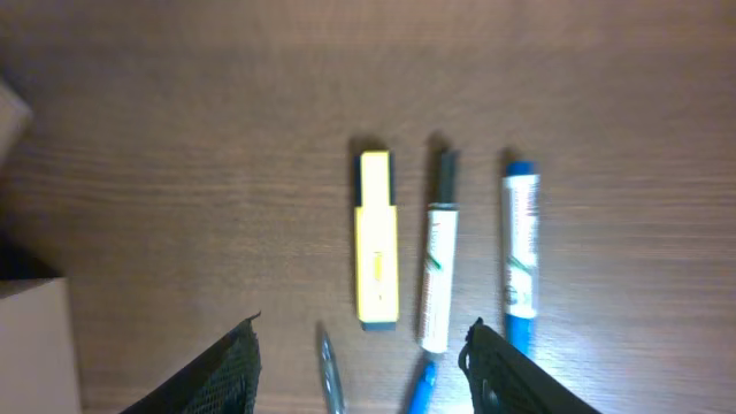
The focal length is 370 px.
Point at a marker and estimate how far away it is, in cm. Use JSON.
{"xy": [520, 207], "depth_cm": 23.9}
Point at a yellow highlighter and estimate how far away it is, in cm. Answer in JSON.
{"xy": [376, 262], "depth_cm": 24.1}
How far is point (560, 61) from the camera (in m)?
0.244
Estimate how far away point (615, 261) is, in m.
0.259
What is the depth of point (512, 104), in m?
0.246
